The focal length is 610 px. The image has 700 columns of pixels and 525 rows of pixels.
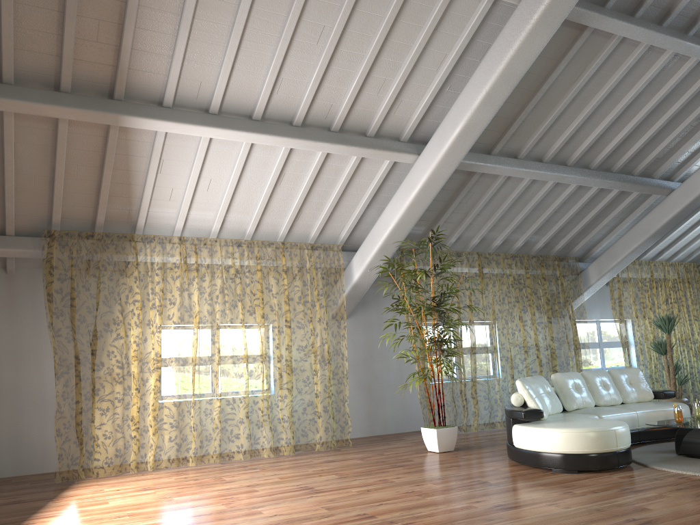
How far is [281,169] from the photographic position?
6.71m

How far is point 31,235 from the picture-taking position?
6.57m

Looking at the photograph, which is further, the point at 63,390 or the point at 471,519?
the point at 63,390

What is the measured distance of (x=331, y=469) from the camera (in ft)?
19.5

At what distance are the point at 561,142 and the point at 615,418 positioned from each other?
10.8 ft

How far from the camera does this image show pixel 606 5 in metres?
5.89

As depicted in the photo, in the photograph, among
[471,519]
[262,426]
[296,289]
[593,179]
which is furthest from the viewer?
[296,289]

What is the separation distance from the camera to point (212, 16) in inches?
198

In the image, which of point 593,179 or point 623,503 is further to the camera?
point 593,179

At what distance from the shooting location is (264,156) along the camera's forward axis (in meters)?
6.48

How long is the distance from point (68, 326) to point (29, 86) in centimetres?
1018

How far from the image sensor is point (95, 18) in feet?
15.7

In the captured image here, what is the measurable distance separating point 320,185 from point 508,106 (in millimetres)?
2306

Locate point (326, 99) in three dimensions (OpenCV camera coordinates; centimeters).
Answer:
(-24, -163, 605)

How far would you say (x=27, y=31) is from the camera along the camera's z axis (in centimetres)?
474

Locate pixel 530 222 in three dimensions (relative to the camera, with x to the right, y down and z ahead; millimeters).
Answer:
(2656, -590, 8939)

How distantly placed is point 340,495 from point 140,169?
3.75 m

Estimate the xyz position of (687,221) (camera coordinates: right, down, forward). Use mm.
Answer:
(5582, -684, 10031)

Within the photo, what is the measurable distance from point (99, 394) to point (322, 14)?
11.0 metres

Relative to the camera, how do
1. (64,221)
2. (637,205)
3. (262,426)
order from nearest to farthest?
(64,221), (637,205), (262,426)

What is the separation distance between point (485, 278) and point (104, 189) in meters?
9.27

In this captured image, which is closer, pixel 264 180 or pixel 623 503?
pixel 623 503

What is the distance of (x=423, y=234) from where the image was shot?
8491mm
